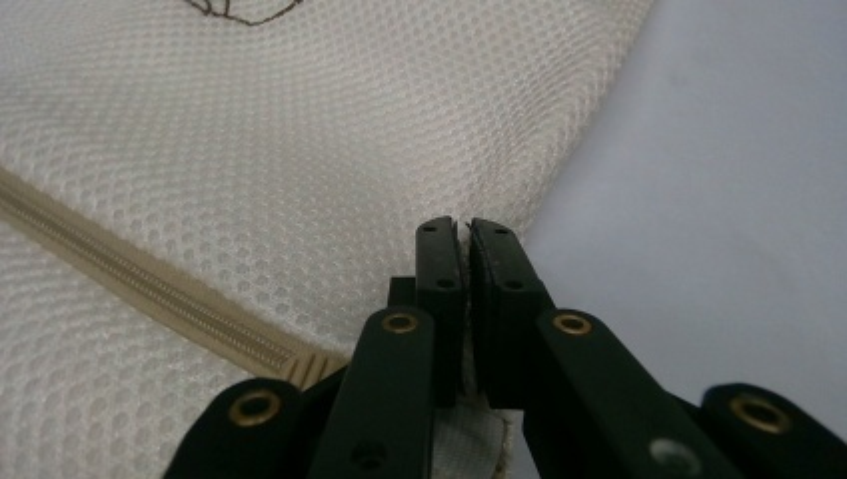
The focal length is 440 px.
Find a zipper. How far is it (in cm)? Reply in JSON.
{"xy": [150, 290], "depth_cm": 10.1}
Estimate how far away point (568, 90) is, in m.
0.139
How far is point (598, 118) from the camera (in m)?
0.144
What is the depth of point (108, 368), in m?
0.091
